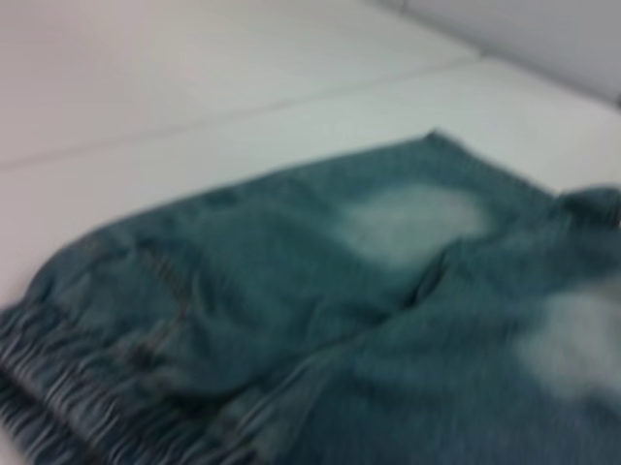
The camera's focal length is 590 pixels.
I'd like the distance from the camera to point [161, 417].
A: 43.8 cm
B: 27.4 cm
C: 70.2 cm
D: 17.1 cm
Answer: B
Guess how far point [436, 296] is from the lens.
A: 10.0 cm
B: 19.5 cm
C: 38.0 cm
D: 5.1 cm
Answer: C
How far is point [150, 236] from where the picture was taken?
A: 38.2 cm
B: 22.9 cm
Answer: A
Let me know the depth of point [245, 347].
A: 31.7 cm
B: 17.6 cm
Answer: A
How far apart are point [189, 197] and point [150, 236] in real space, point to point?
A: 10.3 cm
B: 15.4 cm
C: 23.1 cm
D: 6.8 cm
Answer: D
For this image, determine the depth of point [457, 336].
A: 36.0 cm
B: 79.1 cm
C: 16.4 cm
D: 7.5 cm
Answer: A
